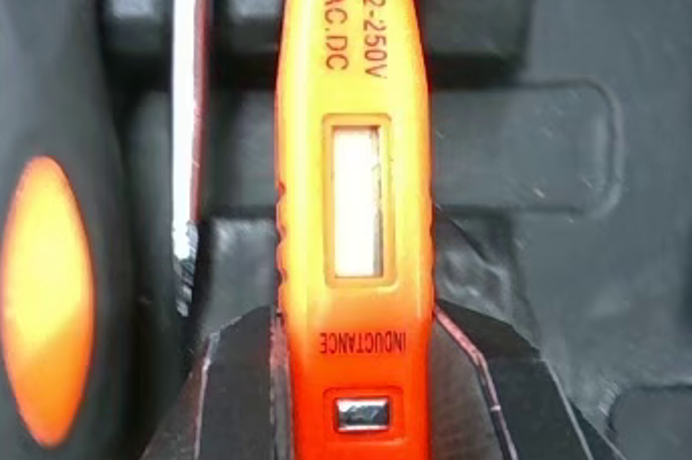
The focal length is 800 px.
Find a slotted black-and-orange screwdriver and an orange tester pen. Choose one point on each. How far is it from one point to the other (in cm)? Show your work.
Slotted black-and-orange screwdriver: at (23, 289), depth ≈ 9.9 cm
Orange tester pen: at (352, 186), depth ≈ 9.3 cm
Offset across the image ≈ 4.3 cm
Depth offset = 9.9 − 9.3 = 0.6 cm
Straight-line distance = √(offset across the image² + depth offset²) = √(4.3² + 0.6²) = 4.3 cm
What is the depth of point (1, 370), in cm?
10.0
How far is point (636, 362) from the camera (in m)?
0.11
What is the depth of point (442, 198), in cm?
11.0
